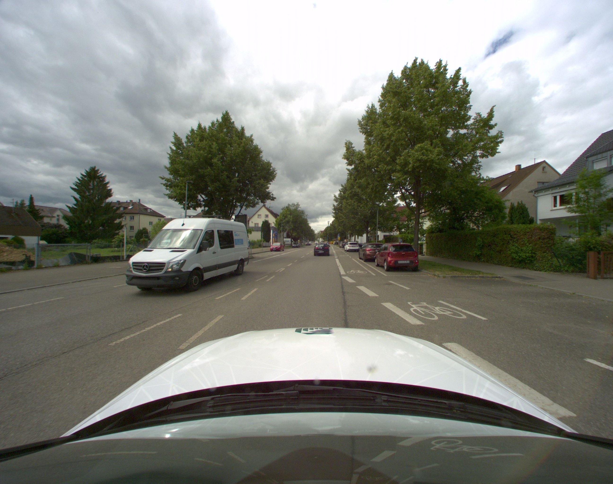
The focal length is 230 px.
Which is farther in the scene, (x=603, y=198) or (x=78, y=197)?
(x=78, y=197)

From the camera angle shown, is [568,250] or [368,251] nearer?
[568,250]

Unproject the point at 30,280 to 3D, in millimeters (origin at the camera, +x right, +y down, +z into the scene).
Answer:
(-11160, 1551, 9138)

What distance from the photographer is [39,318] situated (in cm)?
487

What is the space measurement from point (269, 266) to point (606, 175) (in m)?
26.2

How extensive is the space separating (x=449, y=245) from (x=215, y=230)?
54.1 feet

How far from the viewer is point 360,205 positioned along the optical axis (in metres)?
32.6

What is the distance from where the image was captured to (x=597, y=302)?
221 inches

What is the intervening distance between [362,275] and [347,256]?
46.6ft

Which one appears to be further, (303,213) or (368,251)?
(303,213)

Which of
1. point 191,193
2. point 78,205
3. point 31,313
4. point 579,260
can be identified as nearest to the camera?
point 31,313

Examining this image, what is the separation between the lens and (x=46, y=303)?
610 cm

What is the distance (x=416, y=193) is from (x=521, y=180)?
24.0m

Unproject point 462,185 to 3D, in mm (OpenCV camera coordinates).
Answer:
(7970, -2868, 12019)

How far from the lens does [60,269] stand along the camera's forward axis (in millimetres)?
11840

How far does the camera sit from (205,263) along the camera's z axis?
8.09 metres

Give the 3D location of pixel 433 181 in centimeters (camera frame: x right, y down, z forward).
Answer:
(648, -310, 1215)

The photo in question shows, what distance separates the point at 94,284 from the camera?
871 cm

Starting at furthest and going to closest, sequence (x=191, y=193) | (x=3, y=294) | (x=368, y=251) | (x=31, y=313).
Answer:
(x=191, y=193) → (x=368, y=251) → (x=3, y=294) → (x=31, y=313)

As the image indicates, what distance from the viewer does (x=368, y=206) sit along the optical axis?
32.2m

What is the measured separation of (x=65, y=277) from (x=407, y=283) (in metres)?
14.1

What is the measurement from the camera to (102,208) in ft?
181

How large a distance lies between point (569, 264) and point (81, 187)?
82435mm
